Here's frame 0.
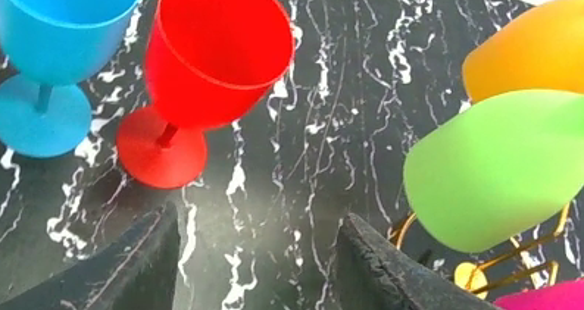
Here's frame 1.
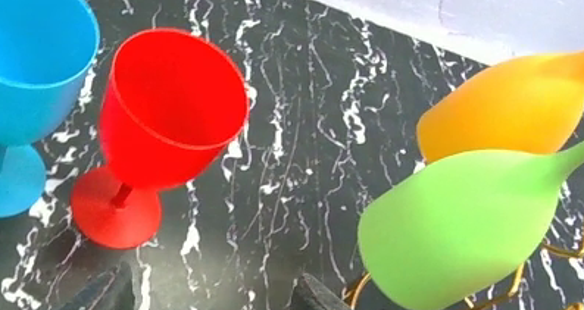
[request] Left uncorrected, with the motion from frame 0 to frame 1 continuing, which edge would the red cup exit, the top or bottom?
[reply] Bottom.
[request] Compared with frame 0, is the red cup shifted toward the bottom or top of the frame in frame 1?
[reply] Bottom.
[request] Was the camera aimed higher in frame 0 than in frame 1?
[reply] No.
